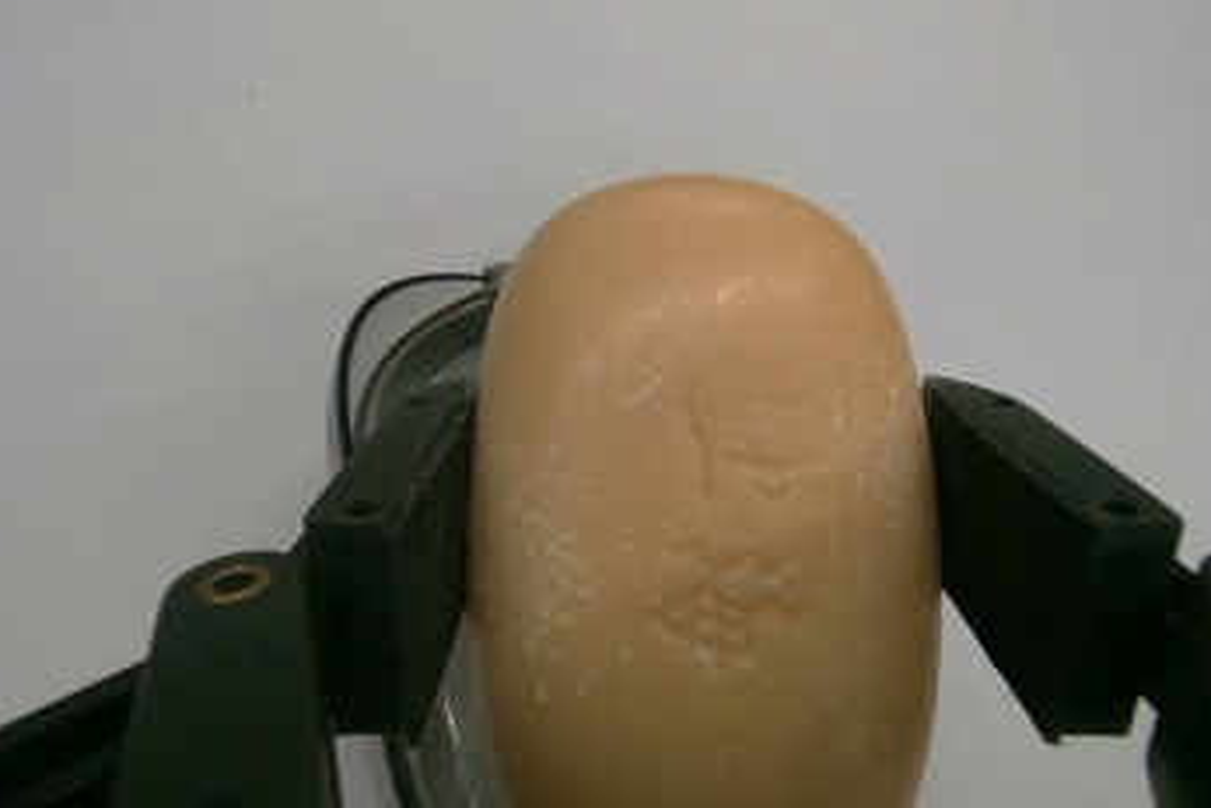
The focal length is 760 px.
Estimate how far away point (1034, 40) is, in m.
0.309
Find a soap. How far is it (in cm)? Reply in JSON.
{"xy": [705, 536], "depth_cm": 7.6}
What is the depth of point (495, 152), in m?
0.246
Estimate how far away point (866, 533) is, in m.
0.079
